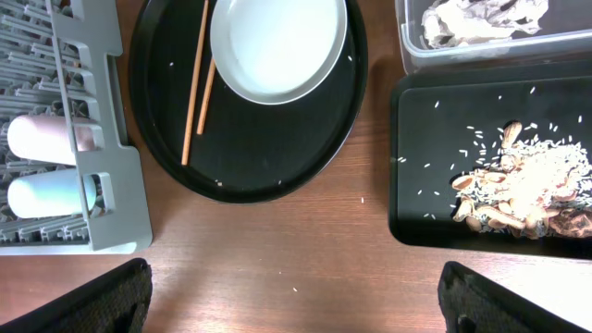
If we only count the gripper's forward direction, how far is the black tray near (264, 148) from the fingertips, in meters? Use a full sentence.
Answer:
Along the tool axis, the black tray near (264, 148) sits beyond the tool tip by 0.323 meters.
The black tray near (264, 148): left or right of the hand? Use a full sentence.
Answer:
Aligning the TCP with the black tray near (264, 148) requires a shift to the left.
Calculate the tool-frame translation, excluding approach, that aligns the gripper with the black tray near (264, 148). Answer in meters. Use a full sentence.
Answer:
The sideways and vertical offset from the gripper's axis to the black tray near (264, 148) is 0.044 meters to the left and 0.082 meters down.
